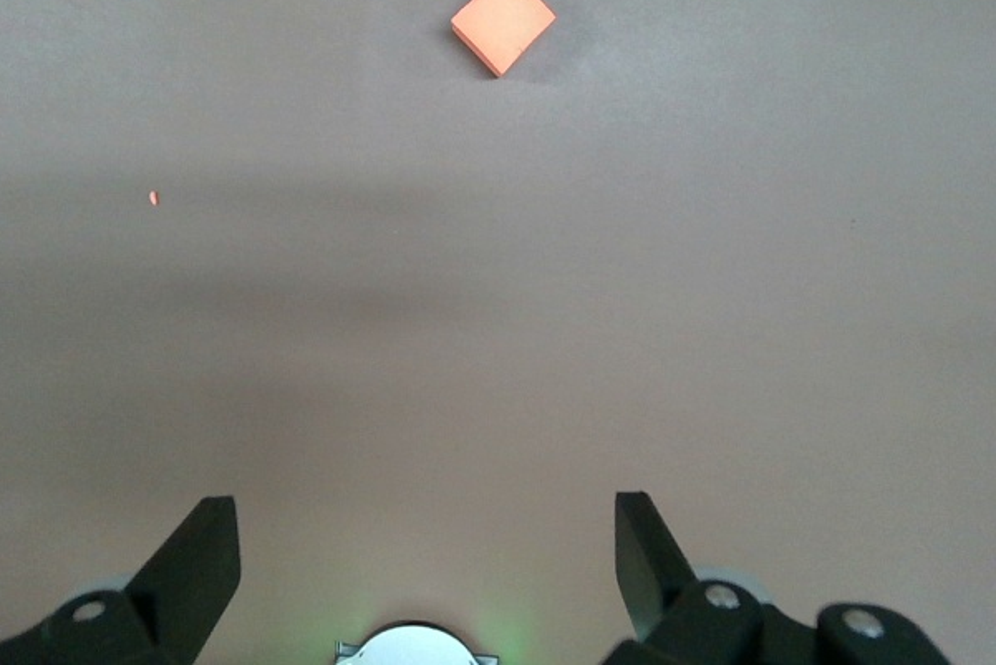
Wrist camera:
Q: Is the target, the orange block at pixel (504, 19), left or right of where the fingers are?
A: Right, judging by the image.
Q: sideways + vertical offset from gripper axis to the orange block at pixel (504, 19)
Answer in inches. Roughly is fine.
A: Shift 2 in right and 9 in up.
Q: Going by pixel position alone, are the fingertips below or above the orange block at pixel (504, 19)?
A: In the photo, the fingertips are below the orange block at pixel (504, 19).
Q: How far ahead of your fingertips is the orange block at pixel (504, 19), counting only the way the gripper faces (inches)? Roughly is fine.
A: Around 15 in to go.
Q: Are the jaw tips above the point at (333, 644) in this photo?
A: Yes.
